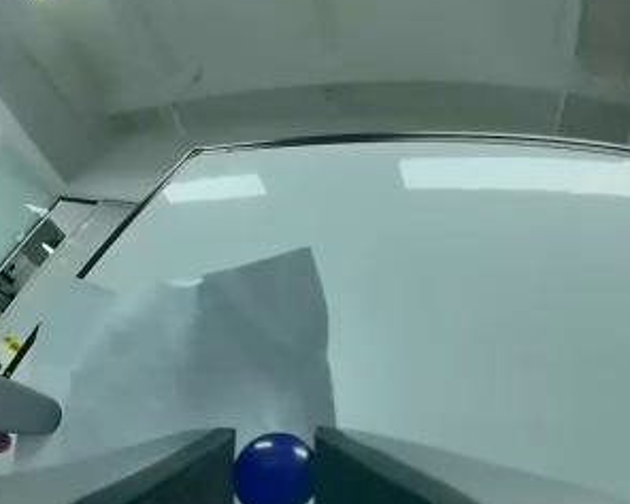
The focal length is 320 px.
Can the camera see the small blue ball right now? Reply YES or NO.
YES
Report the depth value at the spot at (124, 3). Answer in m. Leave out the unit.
2.00
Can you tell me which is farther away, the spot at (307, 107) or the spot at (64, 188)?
spot at (64, 188)
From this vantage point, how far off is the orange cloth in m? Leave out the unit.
Orange cloth not visible
